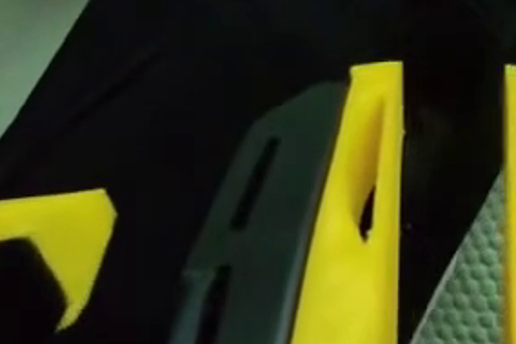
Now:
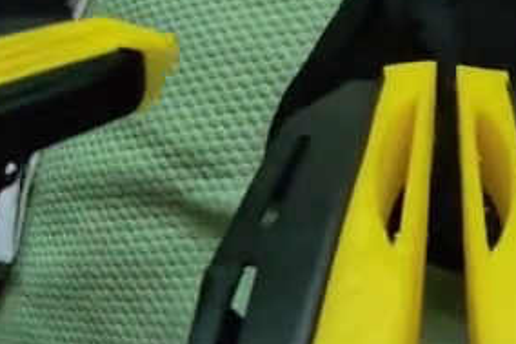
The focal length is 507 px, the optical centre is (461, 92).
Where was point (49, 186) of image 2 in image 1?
out of view
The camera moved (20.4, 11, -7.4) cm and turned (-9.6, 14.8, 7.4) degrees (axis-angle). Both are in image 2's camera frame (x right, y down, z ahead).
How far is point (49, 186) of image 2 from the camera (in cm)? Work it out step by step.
Same point in image 1: out of view, so can't triangulate
Depth: about 25.9 cm
